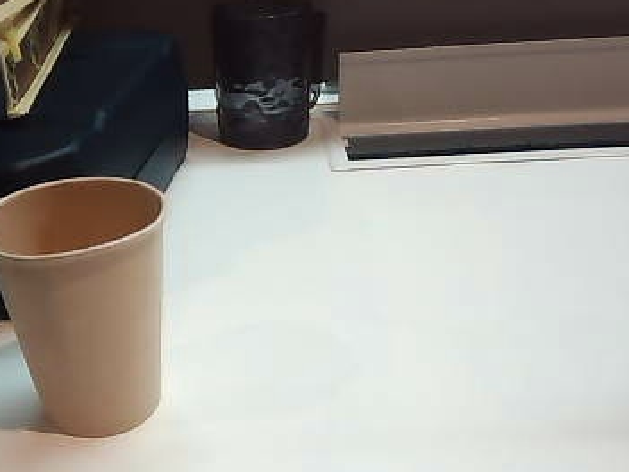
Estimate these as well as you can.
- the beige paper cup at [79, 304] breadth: 0.062 m
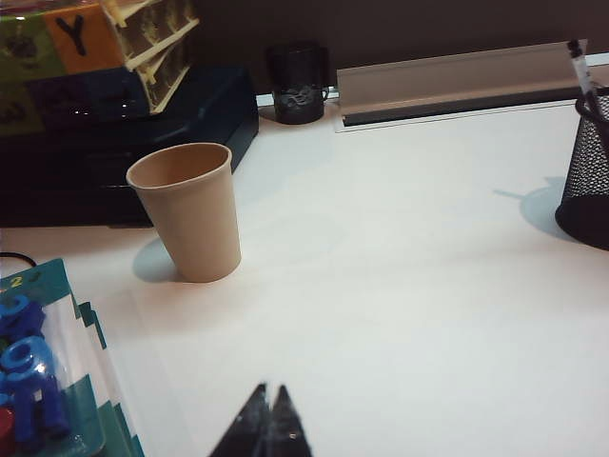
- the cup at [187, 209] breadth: 0.061 m
